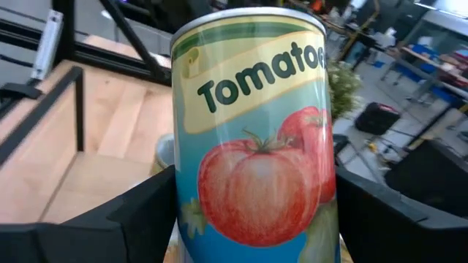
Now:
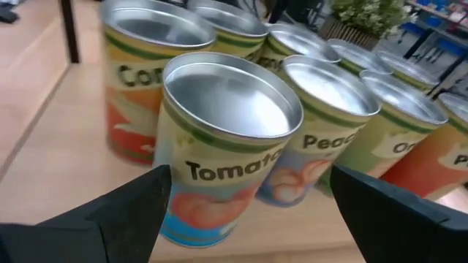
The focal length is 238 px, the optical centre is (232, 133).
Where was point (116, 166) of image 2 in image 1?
hidden
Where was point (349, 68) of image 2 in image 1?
hidden
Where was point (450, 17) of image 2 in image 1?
[442, 66]
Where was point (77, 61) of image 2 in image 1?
[82, 149]
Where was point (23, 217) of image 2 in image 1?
out of view
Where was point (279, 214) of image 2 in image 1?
out of view
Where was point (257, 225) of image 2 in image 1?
out of view
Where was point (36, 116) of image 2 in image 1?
[49, 203]
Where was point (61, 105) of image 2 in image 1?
[66, 192]
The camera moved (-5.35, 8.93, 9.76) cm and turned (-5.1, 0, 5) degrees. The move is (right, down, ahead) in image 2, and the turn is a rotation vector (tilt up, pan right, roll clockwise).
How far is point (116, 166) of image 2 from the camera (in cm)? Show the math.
Same point in image 1: hidden, so can't triangulate
Depth by eye: about 17.8 cm
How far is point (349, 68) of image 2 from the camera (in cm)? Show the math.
Same point in image 1: hidden, so can't triangulate
Depth by eye: about 20.8 cm
